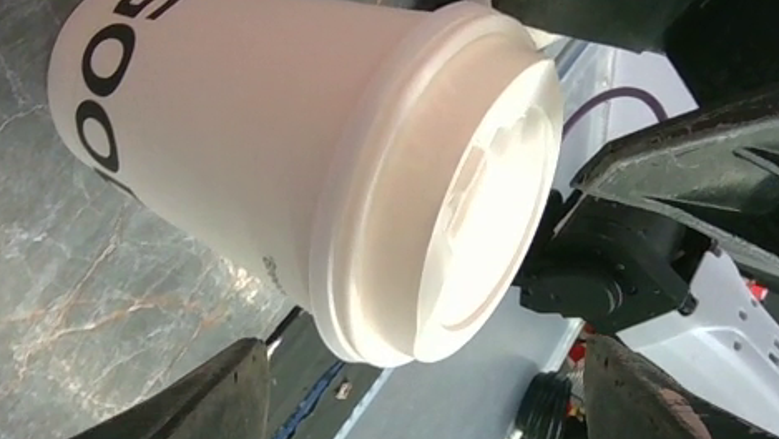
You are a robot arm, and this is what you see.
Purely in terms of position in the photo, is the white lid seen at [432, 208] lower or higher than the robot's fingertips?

higher

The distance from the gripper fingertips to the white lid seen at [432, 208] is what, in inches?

1.2

